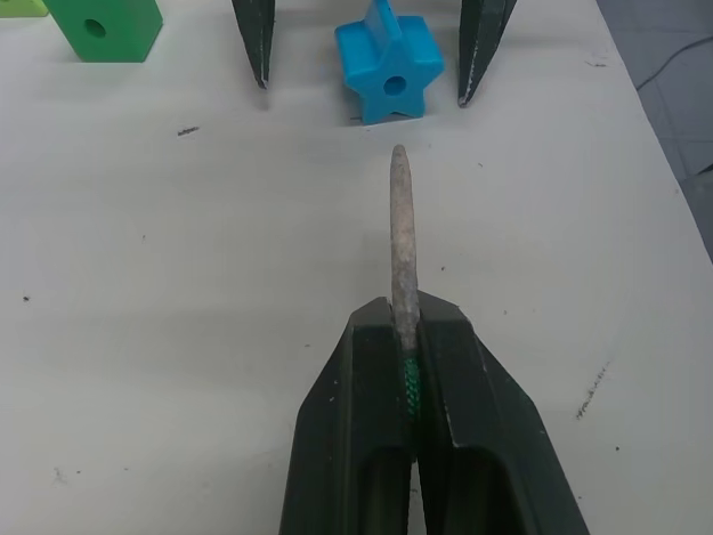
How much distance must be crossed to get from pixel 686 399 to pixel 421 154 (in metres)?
0.102

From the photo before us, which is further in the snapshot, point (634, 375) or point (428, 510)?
point (634, 375)

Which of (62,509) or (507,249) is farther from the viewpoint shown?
(507,249)

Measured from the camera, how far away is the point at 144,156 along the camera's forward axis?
6.29 inches

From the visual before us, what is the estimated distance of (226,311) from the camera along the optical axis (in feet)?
0.407

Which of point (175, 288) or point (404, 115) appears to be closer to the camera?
point (175, 288)

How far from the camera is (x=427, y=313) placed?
82 millimetres

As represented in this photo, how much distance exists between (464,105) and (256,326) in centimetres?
11.0

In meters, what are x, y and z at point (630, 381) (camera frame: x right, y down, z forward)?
(0.067, 0.028, 0.109)

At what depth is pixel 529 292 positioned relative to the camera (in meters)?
0.123

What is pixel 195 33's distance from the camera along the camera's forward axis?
201 mm

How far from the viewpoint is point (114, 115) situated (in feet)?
0.570

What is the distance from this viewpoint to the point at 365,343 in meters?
0.073

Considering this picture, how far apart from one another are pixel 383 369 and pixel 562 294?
7.5 cm

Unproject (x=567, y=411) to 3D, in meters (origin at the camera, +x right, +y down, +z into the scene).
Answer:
(0.050, 0.034, 0.106)

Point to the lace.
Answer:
[402, 241]

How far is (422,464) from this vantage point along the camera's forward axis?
0.229 feet

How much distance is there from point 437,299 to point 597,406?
0.052 metres
